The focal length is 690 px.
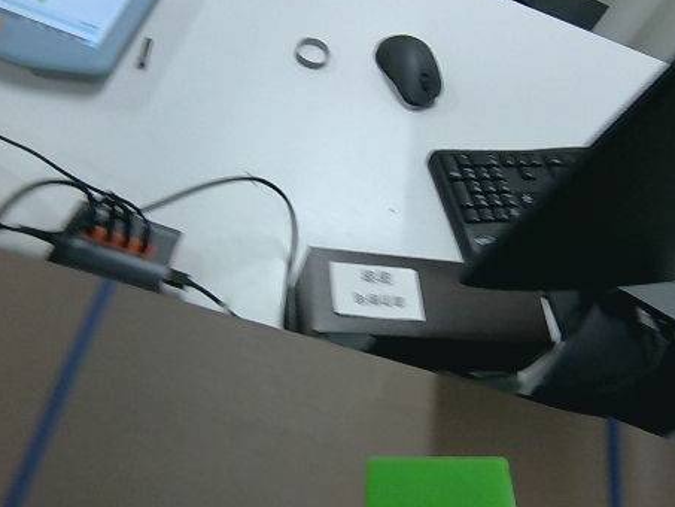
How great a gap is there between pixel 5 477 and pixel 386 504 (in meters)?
0.353

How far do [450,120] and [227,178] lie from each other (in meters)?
0.308

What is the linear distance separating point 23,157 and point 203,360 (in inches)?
11.94

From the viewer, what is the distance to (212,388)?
484 millimetres

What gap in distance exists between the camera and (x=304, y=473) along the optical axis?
47.2 cm

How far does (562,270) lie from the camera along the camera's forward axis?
21.81 inches

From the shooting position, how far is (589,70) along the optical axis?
39.45 inches

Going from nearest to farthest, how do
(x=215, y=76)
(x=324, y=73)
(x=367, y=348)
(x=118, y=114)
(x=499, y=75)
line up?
(x=367, y=348)
(x=118, y=114)
(x=215, y=76)
(x=324, y=73)
(x=499, y=75)

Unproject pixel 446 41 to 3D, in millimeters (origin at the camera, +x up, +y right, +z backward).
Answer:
(295, 151, -937)

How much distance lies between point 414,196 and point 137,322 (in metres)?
0.376

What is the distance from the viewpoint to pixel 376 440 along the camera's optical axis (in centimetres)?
49.7

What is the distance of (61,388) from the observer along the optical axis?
45.7 centimetres

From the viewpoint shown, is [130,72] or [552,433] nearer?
[552,433]

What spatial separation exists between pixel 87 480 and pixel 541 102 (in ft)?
2.433

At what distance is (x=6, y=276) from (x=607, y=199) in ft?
1.346

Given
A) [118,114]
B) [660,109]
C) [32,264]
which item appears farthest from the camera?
[118,114]

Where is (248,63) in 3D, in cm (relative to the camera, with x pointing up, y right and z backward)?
(22.2, -10.4, -80.4)

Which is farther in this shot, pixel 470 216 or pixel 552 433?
pixel 470 216

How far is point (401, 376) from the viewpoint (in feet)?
1.735

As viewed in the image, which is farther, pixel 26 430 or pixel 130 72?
pixel 130 72

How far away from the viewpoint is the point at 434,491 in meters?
0.147

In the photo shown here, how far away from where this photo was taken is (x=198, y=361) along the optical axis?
491mm

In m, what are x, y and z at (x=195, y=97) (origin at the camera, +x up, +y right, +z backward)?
(0.170, -0.154, -0.754)
